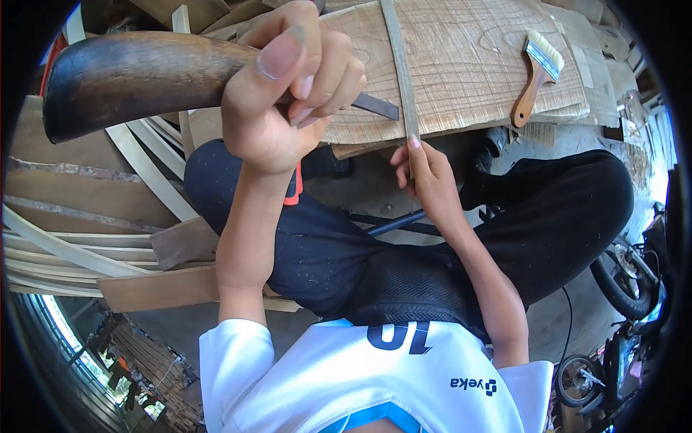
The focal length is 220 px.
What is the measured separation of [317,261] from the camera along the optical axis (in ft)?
1.061

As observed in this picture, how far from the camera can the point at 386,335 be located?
228 millimetres

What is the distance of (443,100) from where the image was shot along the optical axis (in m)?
0.239

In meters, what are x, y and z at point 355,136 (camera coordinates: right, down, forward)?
(0.015, -0.111, 0.277)

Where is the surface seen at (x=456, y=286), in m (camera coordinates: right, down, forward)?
(0.178, 0.104, 0.310)

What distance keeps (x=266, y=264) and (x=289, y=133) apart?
0.685 feet

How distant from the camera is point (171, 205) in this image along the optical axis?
0.555 m

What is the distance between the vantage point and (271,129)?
0.097 m

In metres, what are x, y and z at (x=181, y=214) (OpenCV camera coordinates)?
(-0.542, -0.022, 0.598)

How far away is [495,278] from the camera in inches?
8.99

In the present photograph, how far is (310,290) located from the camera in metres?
0.339

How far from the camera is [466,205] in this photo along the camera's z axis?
0.524 metres

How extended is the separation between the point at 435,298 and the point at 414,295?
0.030 m

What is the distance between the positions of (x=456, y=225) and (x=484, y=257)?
2.28 inches

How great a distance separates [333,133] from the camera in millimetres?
279
